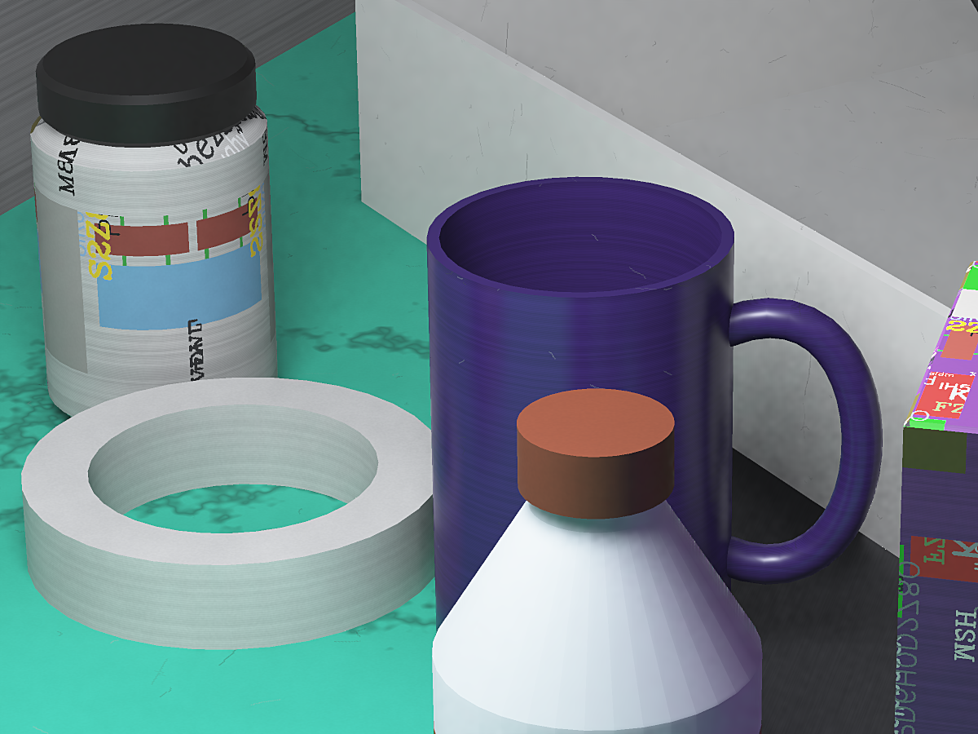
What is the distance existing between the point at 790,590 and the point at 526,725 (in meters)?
0.290

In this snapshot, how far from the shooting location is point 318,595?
1031 millimetres

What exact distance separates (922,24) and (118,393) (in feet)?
1.232

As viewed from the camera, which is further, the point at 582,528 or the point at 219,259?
the point at 219,259

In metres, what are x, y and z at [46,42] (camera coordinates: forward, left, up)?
(1.510, 0.163, 0.120)

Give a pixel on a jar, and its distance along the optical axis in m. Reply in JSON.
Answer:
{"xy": [151, 213], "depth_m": 1.105}

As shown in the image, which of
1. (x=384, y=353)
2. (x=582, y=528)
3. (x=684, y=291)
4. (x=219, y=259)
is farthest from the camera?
(x=384, y=353)

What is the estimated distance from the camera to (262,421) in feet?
3.632

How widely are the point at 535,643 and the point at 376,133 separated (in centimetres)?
51.9

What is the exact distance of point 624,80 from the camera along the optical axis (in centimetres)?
132.6

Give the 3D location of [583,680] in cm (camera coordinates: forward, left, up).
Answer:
(77.0, -1.8, -5.9)

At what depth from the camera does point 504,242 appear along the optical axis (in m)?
1.014

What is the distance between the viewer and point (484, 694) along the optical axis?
0.778 meters

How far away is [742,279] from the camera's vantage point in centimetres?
110.5

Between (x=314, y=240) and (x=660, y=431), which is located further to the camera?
(x=314, y=240)

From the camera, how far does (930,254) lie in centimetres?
124.1

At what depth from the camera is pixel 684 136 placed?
1332 millimetres

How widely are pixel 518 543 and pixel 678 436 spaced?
0.644 feet
